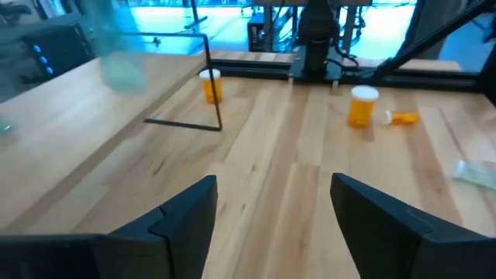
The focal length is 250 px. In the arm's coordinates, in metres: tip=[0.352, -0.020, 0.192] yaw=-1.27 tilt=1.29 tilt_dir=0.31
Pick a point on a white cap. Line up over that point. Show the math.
White cap: pixel (364, 93)
Going straight down, the gripper lands: below the image
Offset right in the image ≈ 0.188 m
Offset up in the image ≈ 0.331 m
Image right, in the arm's axes = (cos(yaw), sin(yaw)) = (cos(-1.27), sin(-1.27)) = (0.296, -0.955)
Image up, in the arm's axes = (-sin(yaw), cos(yaw)) = (0.955, 0.296)
Move = offset right * image right + offset up * image up = 0.188 * (0.296, -0.955) + 0.331 * (0.955, 0.296) = (0.372, -0.082) m
New position = tip + move = (0.352, -0.020) + (0.372, -0.082) = (0.724, -0.102) m
Length of the move = sqrt(0.372^2 + (-0.082)^2) = 0.381 m
Lined up already (within 0.02 m)? 0.381 >= 0.02, so no
